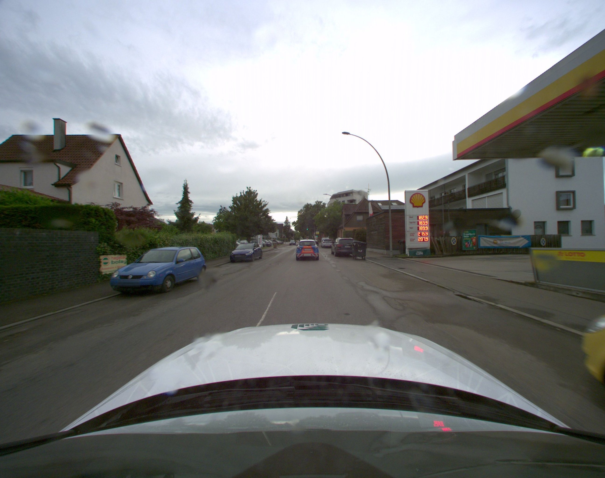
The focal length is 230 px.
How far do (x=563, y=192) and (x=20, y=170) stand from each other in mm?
42362

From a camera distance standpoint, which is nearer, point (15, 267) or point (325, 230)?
point (15, 267)

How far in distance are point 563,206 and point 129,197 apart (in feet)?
127

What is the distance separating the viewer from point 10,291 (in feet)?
20.0

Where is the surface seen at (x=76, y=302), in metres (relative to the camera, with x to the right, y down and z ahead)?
(-6.24, 1.74, 6.13)

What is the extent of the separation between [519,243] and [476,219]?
11.4ft

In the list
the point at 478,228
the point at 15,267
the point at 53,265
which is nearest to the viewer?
the point at 15,267

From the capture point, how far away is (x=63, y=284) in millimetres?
7383

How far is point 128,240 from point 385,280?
10979mm

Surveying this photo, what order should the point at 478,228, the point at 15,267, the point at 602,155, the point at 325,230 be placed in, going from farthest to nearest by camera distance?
the point at 325,230, the point at 478,228, the point at 602,155, the point at 15,267

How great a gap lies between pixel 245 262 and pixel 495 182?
86.4 ft

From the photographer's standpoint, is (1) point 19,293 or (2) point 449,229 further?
(2) point 449,229

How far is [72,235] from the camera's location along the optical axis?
768 centimetres

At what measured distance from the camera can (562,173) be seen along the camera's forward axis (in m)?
19.8

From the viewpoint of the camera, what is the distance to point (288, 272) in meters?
10.7

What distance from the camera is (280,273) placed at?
412 inches

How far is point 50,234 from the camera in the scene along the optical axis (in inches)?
277

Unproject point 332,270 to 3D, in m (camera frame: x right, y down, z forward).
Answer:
(1.26, 1.63, 11.25)

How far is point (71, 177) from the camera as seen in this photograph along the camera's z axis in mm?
16046

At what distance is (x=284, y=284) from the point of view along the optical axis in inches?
310

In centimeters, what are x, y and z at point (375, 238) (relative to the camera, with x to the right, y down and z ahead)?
(700, 6, 2311)

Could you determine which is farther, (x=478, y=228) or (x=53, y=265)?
(x=478, y=228)

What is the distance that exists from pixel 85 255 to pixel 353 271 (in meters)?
10.6
